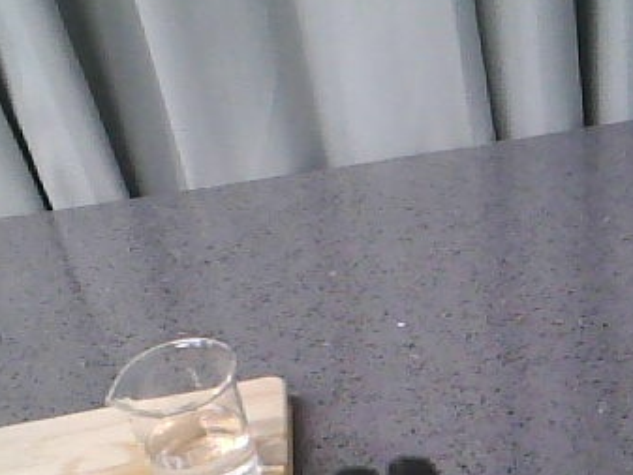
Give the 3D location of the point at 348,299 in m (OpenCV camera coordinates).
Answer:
(0.019, 0.037, 0.553)

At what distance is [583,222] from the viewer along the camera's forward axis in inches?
22.96

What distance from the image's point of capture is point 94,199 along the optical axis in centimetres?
75.8

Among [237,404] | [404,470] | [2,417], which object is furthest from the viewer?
[2,417]

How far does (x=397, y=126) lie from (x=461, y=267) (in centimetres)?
20.1

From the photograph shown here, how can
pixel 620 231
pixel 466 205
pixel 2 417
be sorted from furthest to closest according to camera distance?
pixel 466 205 → pixel 620 231 → pixel 2 417

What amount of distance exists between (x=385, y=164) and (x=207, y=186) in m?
0.145

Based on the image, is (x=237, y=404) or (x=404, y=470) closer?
(x=404, y=470)

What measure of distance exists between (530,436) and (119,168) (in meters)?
0.459

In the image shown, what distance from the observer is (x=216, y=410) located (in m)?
0.360

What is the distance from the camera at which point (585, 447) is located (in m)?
0.397

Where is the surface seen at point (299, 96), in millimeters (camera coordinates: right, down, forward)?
(-13, -110, 728)

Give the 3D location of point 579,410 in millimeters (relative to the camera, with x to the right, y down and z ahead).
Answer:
(123, 81, 420)

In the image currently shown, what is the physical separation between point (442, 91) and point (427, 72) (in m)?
0.019

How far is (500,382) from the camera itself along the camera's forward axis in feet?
1.478

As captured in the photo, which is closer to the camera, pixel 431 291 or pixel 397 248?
pixel 431 291

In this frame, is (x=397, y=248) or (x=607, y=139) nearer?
(x=397, y=248)

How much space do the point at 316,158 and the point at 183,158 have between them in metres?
0.105

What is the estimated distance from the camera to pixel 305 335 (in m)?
0.526

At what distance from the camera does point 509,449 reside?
40.6 cm

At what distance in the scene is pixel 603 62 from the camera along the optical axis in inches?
27.78

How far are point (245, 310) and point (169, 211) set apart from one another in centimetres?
18.1

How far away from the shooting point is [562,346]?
46.8 centimetres
